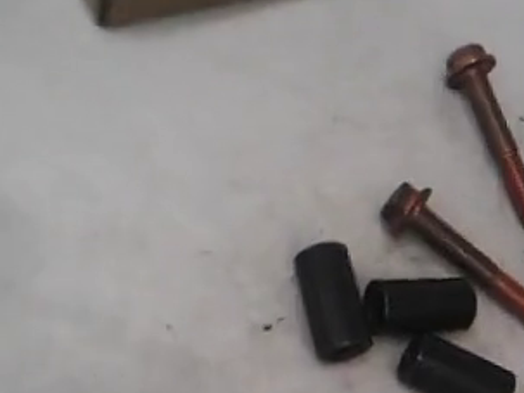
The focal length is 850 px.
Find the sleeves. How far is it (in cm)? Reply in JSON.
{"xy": [421, 302], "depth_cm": 23.9}
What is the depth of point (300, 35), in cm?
26.9
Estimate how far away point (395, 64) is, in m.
0.279
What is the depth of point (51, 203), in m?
0.218
